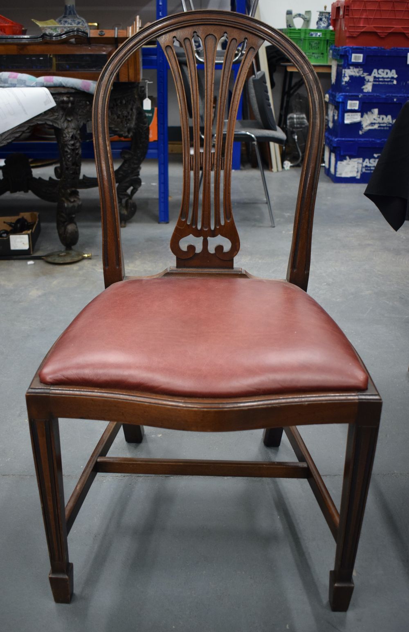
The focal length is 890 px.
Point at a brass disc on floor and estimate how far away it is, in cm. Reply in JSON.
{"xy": [65, 256], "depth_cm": 420.0}
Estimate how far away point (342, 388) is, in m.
2.044
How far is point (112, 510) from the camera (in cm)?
247.8
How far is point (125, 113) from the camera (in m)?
4.384
